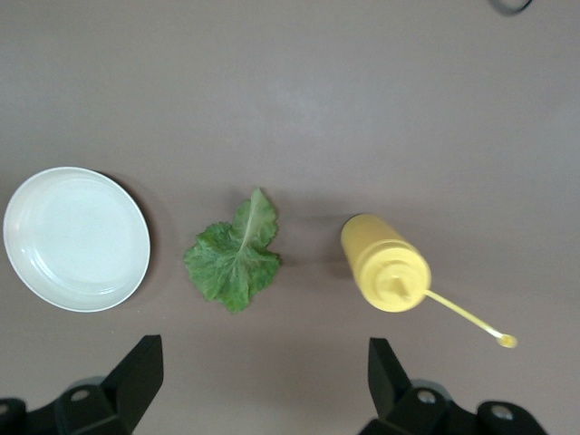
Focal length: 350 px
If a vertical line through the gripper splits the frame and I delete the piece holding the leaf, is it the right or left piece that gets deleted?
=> left
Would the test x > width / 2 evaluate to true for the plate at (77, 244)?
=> no
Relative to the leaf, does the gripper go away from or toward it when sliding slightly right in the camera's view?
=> away from
